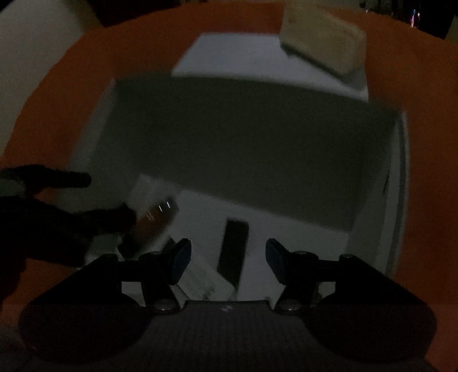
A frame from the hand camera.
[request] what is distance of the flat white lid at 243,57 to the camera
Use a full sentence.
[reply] The distance from the camera to the flat white lid at 243,57 is 13.3 in.
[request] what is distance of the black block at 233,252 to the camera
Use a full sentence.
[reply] The distance from the camera to the black block at 233,252 is 10.6 in.
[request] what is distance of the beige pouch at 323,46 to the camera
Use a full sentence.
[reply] The distance from the camera to the beige pouch at 323,46 is 9.6 in.
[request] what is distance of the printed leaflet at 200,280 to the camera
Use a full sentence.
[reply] The distance from the camera to the printed leaflet at 200,280 is 10.3 in.
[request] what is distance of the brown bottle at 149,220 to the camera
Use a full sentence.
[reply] The distance from the camera to the brown bottle at 149,220 is 11.7 in.
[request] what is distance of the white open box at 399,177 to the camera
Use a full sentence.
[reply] The distance from the camera to the white open box at 399,177 is 5.4 in.
